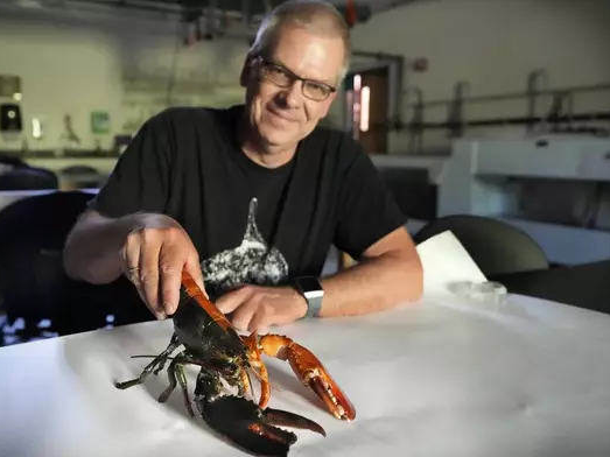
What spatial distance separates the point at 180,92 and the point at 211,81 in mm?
346

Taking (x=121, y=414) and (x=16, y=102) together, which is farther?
(x=16, y=102)

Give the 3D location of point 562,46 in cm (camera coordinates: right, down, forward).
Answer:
(164, -117, 395)

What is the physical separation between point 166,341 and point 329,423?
328 millimetres

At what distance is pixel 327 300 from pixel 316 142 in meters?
0.46

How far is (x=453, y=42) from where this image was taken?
478 cm

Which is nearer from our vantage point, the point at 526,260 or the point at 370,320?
the point at 370,320

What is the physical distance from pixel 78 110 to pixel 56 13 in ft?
2.70

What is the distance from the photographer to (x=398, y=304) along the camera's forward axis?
3.68 ft

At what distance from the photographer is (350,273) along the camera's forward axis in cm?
114

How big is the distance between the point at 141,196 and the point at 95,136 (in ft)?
15.2

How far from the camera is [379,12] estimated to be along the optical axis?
18.0 ft

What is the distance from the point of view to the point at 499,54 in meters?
4.40

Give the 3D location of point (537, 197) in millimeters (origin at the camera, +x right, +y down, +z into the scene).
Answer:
(1418, -189, 3782)

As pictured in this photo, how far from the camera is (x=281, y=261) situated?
4.22 feet

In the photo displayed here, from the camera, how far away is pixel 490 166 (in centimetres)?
371

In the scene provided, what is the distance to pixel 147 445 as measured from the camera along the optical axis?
1.87ft

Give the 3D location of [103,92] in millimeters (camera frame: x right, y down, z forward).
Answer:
(-1836, -1236, 5453)

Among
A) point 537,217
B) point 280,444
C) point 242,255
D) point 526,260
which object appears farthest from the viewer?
point 537,217

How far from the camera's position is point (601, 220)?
3330mm

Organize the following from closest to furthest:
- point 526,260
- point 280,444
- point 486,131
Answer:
point 280,444 → point 526,260 → point 486,131

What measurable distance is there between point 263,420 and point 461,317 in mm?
541

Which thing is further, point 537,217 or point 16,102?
point 16,102
